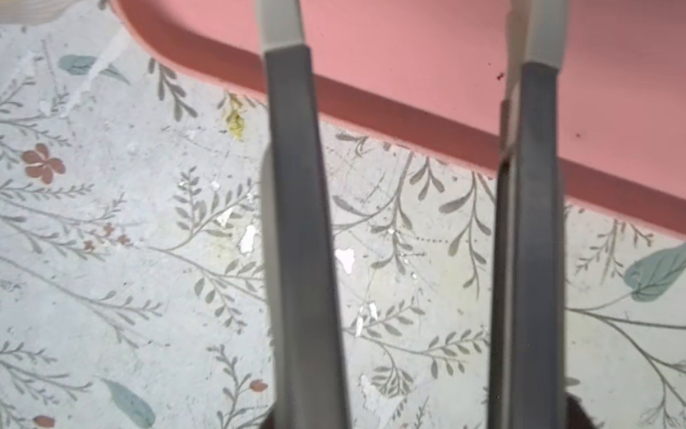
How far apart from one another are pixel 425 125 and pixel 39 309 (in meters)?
0.161

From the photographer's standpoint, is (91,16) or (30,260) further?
(30,260)

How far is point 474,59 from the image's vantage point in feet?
0.587

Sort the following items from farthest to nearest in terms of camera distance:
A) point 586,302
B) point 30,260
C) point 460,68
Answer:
point 30,260 → point 586,302 → point 460,68

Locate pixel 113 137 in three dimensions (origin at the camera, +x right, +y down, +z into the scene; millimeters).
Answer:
(-79, -28, 212)

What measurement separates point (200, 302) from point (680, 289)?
0.183 m

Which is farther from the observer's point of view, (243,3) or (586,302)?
(586,302)

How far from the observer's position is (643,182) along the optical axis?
0.606 feet

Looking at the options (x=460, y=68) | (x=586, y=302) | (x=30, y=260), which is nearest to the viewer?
(x=460, y=68)

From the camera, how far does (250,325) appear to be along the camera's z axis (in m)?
0.230

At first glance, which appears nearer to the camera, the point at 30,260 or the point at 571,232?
the point at 571,232

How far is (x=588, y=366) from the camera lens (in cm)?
21.6

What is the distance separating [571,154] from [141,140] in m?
0.153

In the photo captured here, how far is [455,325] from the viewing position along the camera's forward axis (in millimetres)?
218

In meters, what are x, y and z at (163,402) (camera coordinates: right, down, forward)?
(-0.067, 0.065, 0.247)

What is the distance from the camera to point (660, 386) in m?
0.215

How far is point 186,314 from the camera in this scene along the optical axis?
9.13 inches

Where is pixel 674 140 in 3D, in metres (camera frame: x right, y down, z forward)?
(0.117, -0.024, 0.178)

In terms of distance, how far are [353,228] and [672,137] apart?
11.9cm

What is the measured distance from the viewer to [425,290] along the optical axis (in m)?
0.214

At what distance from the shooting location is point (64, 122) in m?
0.212

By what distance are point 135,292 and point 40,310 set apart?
3.7 cm

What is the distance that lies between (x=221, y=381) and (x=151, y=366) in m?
0.027
